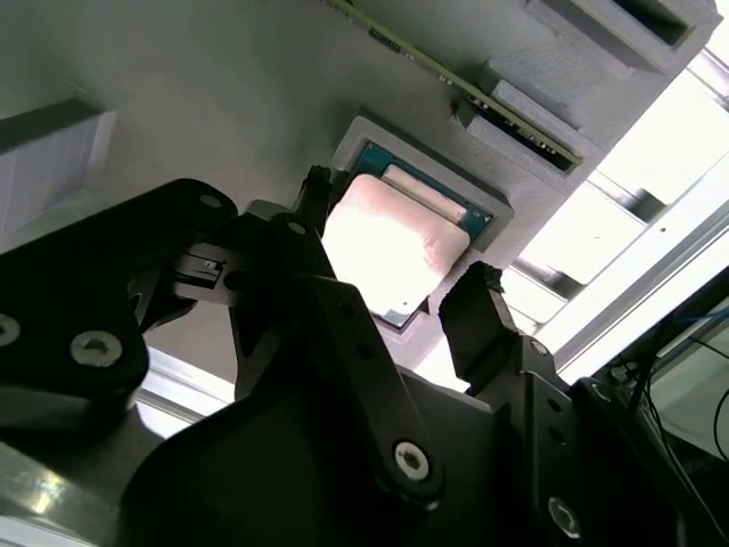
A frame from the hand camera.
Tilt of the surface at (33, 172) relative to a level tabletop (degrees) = 88
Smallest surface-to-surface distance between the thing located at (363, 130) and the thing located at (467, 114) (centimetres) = 1.1
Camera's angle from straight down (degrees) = 32
